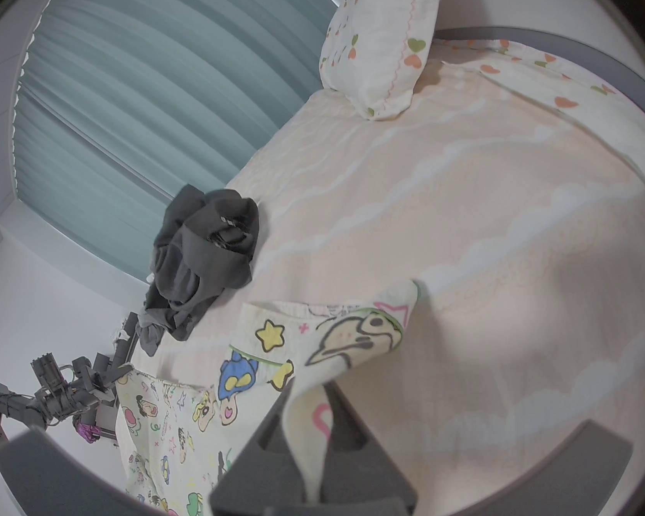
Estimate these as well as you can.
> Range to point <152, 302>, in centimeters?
29.0 cm.
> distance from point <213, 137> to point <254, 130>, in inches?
10.8 in.
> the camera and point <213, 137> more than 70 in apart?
No.
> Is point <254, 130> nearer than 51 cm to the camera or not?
No.
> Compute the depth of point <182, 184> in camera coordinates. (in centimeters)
124.4 cm.
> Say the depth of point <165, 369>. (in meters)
0.299 m.
